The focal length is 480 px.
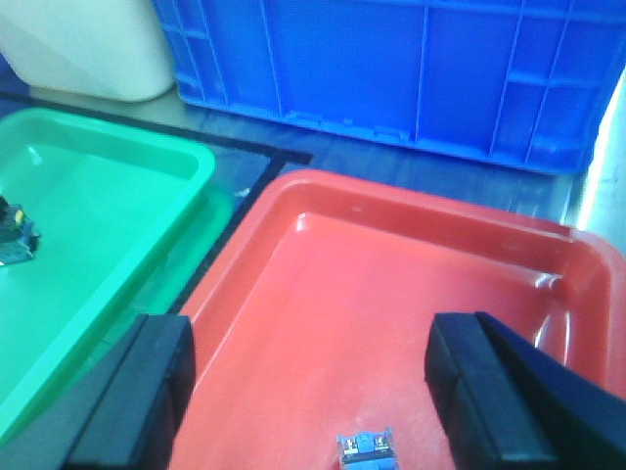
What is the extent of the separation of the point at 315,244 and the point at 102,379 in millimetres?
297

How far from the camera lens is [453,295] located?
0.340 meters

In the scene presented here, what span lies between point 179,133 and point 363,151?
0.639 feet

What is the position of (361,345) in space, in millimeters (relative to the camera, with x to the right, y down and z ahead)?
(32, 83, 322)

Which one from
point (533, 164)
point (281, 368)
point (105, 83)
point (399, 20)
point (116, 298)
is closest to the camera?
point (281, 368)

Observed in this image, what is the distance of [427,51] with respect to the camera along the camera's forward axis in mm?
377

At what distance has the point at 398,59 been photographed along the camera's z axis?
0.393 meters

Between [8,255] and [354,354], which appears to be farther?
[8,255]

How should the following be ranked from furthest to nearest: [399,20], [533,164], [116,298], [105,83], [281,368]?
1. [105,83]
2. [533,164]
3. [399,20]
4. [116,298]
5. [281,368]

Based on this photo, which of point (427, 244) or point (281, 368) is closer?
point (281, 368)

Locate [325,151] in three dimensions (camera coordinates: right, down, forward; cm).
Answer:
(1.1, -6.6, 46.2)

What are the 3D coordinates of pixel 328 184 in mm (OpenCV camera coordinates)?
(12, -29, 387)

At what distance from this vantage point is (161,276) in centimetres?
38.1

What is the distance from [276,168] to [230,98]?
0.354 feet

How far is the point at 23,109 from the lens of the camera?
1.859ft

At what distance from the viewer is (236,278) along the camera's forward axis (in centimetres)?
34.6

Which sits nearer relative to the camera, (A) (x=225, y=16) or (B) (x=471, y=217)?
(B) (x=471, y=217)

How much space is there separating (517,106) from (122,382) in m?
0.369

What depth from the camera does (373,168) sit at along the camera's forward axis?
0.439 meters

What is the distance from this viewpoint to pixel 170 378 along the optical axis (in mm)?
93

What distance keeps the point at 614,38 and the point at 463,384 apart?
12.66 inches

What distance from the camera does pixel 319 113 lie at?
47.2cm

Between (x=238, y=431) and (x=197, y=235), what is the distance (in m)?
0.170
